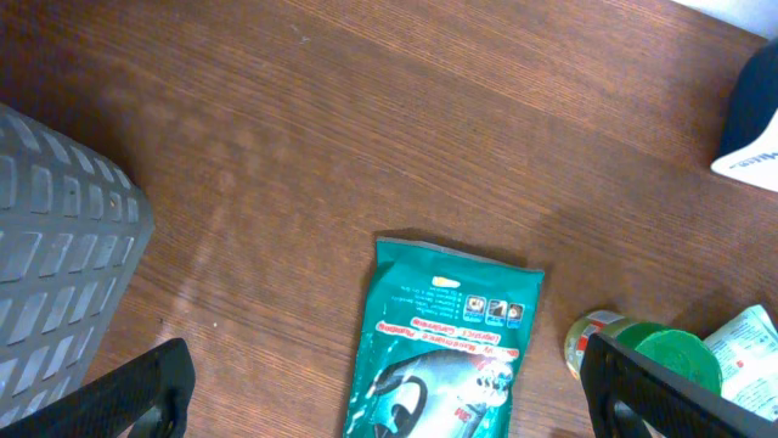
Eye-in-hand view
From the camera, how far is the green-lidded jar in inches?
Approximately 10.1 inches.
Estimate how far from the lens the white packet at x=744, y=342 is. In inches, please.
The depth is 12.4 inches.
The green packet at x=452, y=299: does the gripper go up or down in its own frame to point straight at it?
Move the gripper down.
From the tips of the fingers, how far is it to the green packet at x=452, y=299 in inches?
Close to 8.8 inches.
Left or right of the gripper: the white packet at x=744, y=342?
Looks like right.
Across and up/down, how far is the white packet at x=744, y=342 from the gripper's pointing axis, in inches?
Move 11.3 inches to the right and 6.2 inches down.
